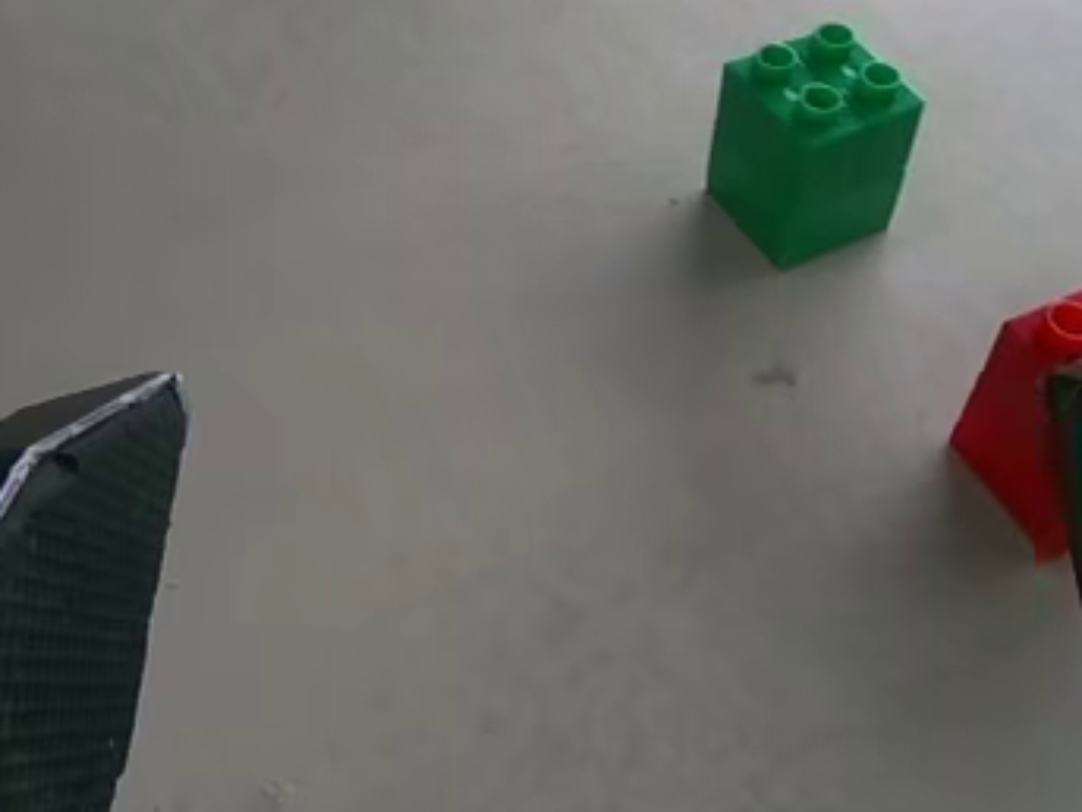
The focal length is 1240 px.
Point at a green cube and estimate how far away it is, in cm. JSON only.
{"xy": [816, 127], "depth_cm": 25.1}
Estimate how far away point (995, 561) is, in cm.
22.3
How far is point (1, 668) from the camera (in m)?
0.068
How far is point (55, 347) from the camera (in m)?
0.257
